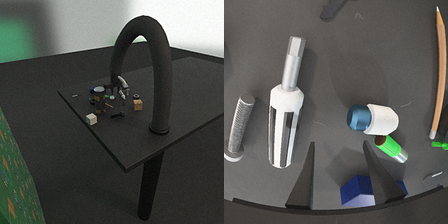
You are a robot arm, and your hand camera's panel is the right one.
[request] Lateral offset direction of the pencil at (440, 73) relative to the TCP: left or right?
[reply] The answer is right.
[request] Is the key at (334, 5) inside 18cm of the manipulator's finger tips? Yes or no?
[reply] yes
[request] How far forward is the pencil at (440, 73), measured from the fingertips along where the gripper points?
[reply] That'd be 1.4cm.
